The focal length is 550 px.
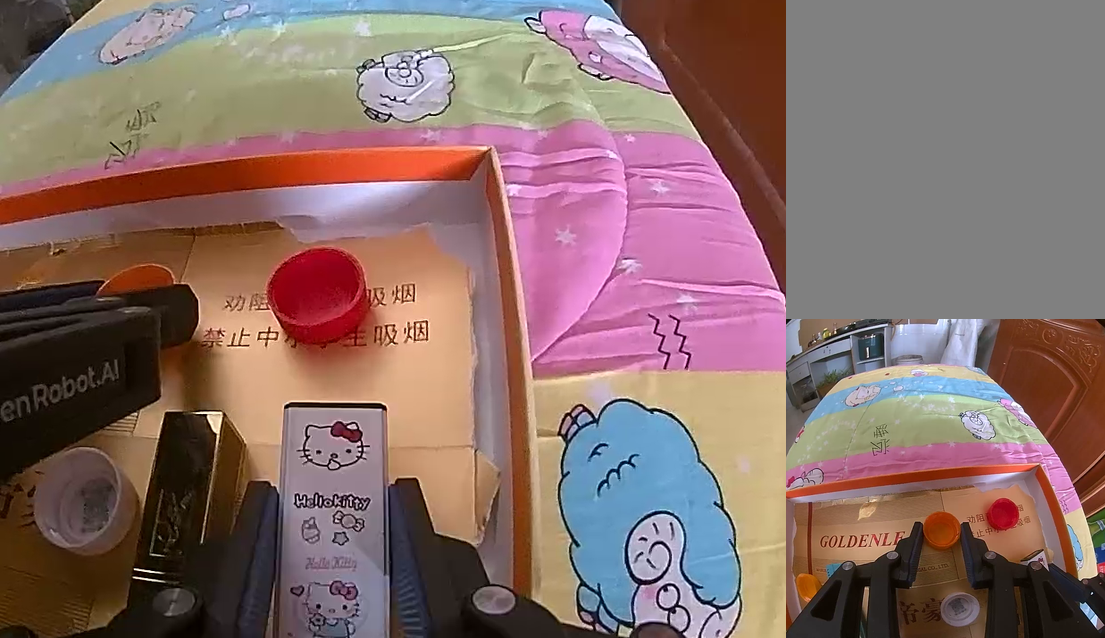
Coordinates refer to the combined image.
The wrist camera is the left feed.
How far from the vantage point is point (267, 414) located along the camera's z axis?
0.152 m

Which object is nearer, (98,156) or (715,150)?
(98,156)

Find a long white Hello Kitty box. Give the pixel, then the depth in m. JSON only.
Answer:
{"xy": [338, 571], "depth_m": 0.107}

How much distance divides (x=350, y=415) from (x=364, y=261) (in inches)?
2.81

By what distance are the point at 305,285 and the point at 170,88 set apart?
20.0cm

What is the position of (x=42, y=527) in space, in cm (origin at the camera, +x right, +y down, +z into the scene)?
(-9.6, 5.7, 12.1)

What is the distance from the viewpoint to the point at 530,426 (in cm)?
11.2

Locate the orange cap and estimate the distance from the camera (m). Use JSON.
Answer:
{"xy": [141, 274], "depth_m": 0.172}

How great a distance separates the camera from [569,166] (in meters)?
0.211

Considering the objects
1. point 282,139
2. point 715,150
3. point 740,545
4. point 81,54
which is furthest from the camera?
point 715,150

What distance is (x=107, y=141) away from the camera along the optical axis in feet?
0.853

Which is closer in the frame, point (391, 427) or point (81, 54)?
point (391, 427)

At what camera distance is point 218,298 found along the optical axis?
0.180m

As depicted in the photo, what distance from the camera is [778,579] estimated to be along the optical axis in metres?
0.114

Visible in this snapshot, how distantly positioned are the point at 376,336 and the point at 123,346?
0.293ft

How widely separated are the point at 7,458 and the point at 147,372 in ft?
0.116

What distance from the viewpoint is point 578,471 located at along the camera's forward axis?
140 mm

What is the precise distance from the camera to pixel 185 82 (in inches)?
11.33

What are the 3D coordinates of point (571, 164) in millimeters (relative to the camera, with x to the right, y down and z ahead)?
(74, -64, 212)
